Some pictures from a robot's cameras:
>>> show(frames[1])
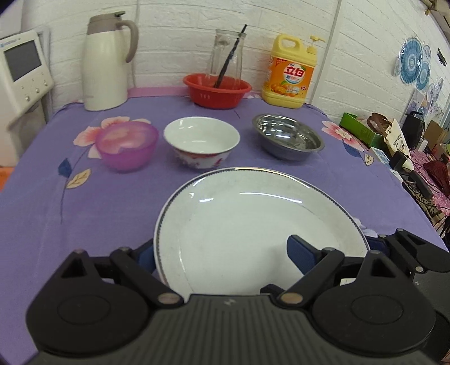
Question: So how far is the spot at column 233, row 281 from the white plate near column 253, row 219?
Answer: 5.6 cm

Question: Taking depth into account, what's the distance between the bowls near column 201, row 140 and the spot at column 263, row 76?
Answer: 45.2 cm

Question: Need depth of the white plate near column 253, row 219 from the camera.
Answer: 17.1 cm

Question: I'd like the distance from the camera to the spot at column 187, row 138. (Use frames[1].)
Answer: 33.4 cm

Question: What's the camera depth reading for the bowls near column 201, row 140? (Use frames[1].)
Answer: 34.6 cm

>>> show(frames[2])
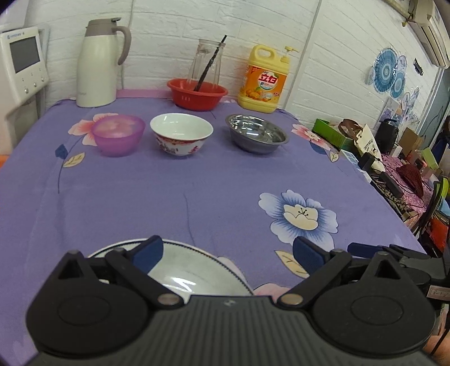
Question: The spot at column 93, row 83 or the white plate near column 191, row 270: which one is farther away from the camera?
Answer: the spot at column 93, row 83

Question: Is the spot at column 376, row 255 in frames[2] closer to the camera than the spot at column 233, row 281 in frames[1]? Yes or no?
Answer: yes

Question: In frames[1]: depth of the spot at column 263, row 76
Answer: 64.2 cm

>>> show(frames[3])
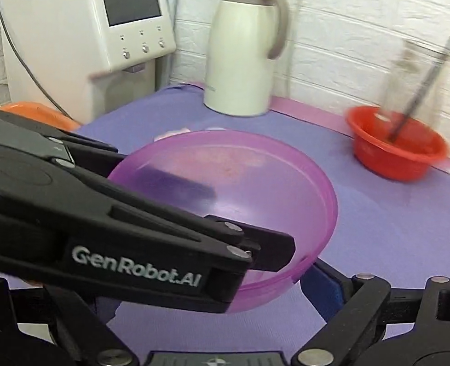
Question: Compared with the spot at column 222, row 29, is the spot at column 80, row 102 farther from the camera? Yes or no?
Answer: yes

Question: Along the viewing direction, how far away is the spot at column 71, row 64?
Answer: 63.4 cm

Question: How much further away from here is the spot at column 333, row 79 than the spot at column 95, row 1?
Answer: 9.1 cm

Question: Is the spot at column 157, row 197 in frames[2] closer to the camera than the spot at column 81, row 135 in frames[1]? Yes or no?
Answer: yes

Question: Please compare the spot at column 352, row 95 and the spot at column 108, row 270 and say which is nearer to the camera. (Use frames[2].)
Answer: the spot at column 108, row 270

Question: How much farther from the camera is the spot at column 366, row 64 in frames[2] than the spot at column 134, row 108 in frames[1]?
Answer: 36.2 cm

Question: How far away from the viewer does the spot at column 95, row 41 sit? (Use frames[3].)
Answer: 57.1 cm

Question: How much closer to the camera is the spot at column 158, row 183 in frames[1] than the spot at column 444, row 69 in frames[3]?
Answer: 12.3 cm

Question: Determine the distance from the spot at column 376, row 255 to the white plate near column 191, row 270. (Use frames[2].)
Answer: 15.4 cm

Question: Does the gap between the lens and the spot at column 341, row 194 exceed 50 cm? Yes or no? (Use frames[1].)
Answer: no

